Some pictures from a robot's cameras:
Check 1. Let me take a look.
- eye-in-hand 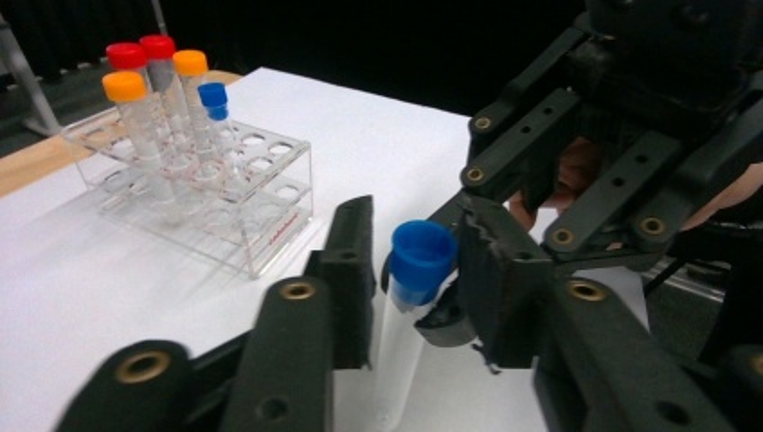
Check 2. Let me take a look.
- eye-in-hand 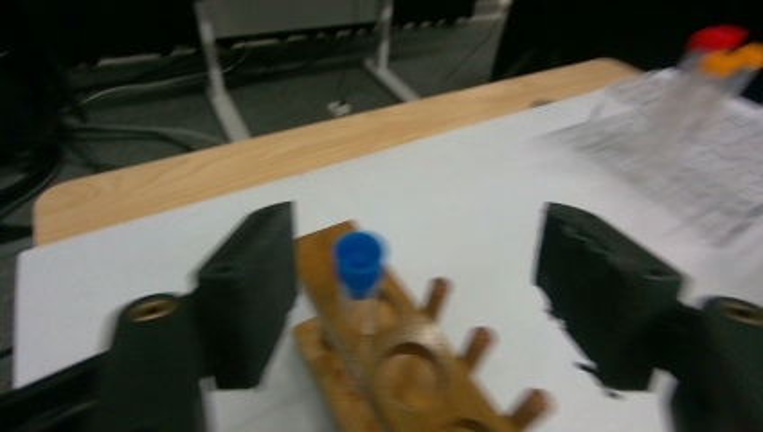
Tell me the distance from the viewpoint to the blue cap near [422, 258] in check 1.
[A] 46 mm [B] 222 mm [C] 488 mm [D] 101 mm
D
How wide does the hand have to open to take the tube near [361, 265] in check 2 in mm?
12 mm
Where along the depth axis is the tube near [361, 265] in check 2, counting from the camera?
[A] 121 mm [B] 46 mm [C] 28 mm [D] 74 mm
A
